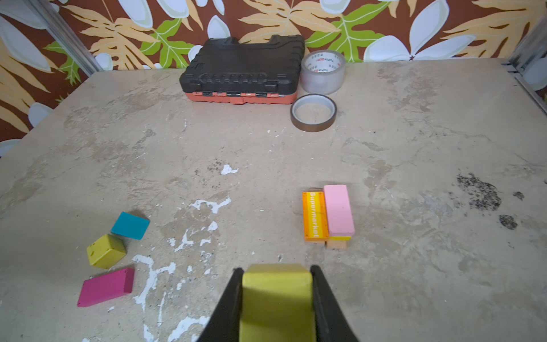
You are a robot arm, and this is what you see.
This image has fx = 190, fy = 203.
For a 2 in opening, is the pink block at (109,286) narrow enough? -> Yes
Please check if the orange labelled block at (316,226)'s width goes beyond 0.6 in. -> Yes
